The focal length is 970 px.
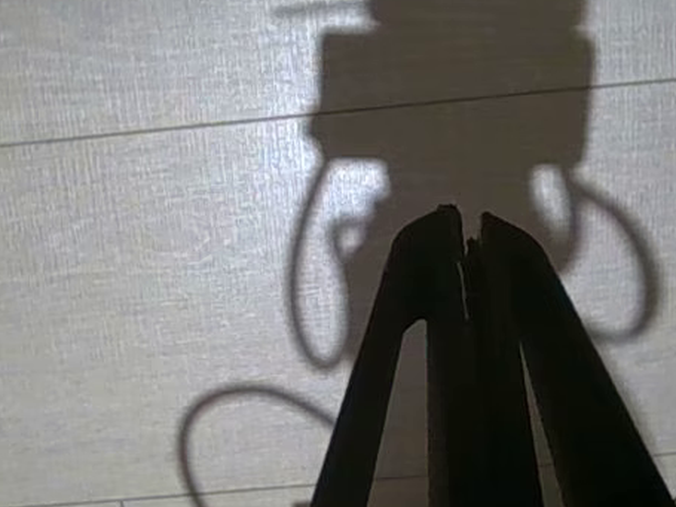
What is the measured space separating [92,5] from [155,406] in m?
0.206

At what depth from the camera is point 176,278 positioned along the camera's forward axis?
0.500 m

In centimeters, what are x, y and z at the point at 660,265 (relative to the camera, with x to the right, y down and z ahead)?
(16.4, 0.6, 48.2)

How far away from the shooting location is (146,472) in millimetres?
526

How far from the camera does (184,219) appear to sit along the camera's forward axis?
49.2cm

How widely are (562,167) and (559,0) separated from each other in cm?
7.9

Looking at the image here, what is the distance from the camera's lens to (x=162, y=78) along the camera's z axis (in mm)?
477

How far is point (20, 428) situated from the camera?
20.68 inches

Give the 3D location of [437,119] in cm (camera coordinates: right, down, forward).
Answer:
(5.0, -6.5, 47.3)

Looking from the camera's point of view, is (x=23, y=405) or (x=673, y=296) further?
(x=23, y=405)

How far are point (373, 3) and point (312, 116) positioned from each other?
6.1 cm

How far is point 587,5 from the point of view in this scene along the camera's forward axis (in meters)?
0.457

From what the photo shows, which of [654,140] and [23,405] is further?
[23,405]

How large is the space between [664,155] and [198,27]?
0.770 feet

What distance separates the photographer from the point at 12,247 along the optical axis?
503mm

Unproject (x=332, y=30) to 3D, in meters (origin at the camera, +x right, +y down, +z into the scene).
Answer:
(-0.002, -0.106, 0.467)

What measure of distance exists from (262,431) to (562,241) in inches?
7.34

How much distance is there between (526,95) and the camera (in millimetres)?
468

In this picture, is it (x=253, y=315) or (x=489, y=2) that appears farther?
(x=253, y=315)

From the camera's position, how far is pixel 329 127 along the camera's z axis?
47.7 cm

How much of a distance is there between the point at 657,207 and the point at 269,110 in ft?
0.648
